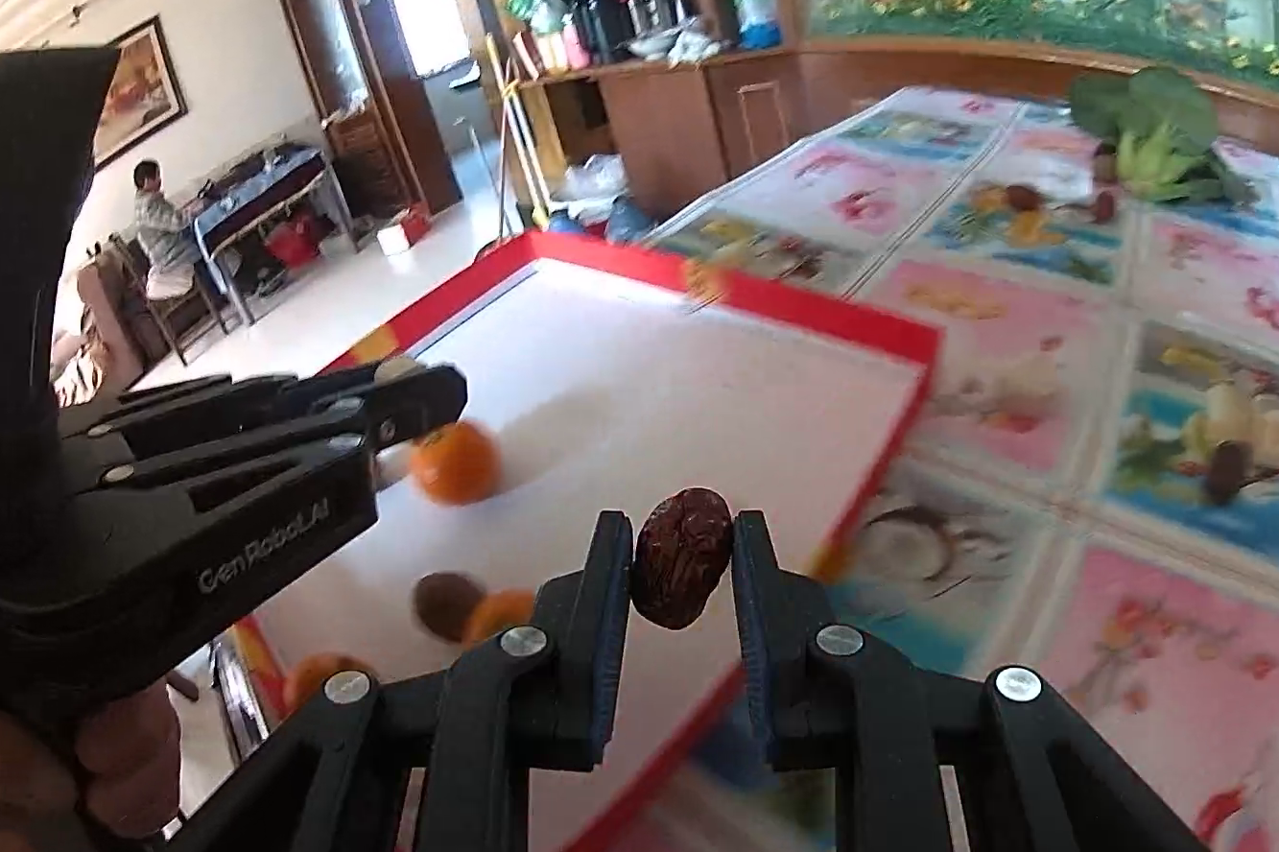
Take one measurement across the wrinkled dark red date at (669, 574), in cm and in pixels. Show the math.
Real span ~ 3.0 cm
Edges: (646, 619), (713, 492)
Span in pixels = sqrt((713 - 646)**2 + (619 - 492)**2) = 144 px
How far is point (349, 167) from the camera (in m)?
3.516
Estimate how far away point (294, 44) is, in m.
3.430
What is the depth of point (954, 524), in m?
0.178
